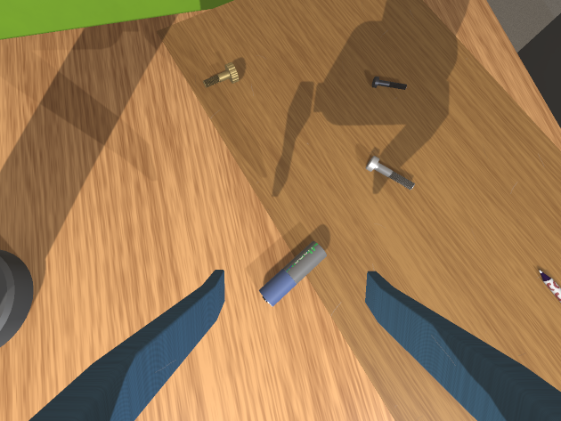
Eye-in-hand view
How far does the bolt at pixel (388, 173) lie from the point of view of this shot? about 26.2 centimetres
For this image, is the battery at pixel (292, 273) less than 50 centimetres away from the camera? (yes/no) yes
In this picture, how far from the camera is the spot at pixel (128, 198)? about 25.4 centimetres
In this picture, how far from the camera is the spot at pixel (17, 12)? about 49.0 centimetres
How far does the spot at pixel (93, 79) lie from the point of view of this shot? about 28.5 centimetres
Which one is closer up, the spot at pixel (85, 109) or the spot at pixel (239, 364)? the spot at pixel (239, 364)
